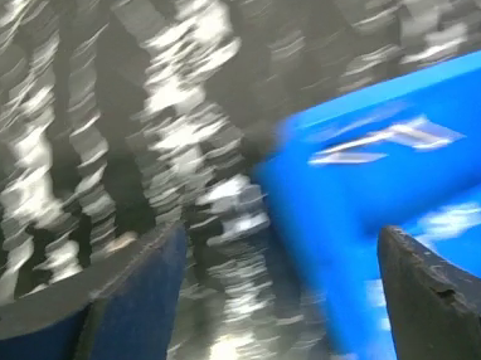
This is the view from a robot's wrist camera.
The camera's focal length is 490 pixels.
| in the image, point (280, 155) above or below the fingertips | above |
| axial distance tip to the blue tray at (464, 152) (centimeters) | 19.5 |
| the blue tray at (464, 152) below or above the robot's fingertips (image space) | above |
